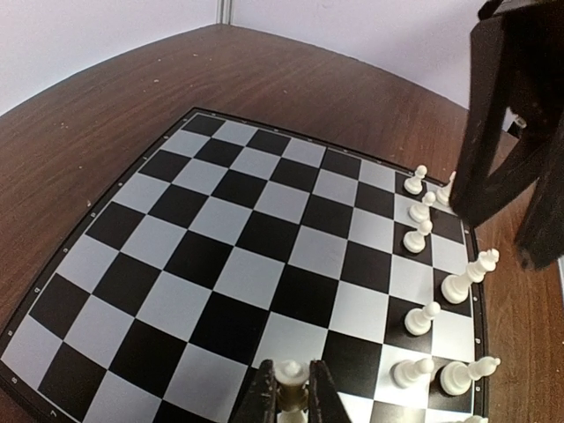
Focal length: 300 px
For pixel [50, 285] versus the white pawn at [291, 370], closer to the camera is the white pawn at [291, 370].
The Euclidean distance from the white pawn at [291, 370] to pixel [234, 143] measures 19.5 centimetres.
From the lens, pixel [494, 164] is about 33.8 centimetres away.
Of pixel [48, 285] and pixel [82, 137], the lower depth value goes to pixel [48, 285].
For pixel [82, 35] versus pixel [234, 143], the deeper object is pixel [82, 35].
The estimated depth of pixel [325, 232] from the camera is 19.1 centimetres.
